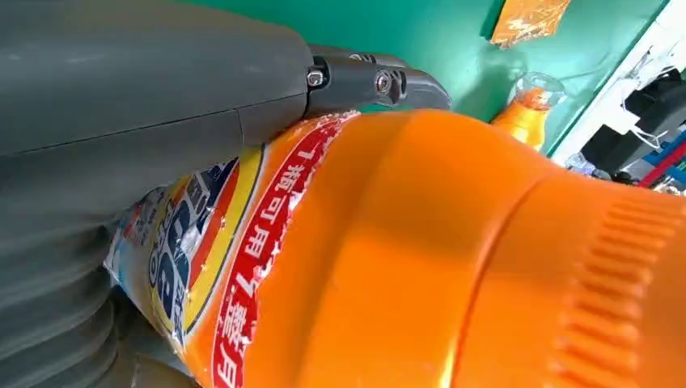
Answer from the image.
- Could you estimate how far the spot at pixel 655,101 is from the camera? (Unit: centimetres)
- 72.7 centimetres
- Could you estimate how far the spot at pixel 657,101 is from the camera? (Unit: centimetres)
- 72.7 centimetres
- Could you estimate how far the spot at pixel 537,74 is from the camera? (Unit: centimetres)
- 45.4 centimetres
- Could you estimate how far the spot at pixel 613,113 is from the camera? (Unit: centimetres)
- 68.3 centimetres
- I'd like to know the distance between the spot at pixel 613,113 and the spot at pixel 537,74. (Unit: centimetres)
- 36.1 centimetres
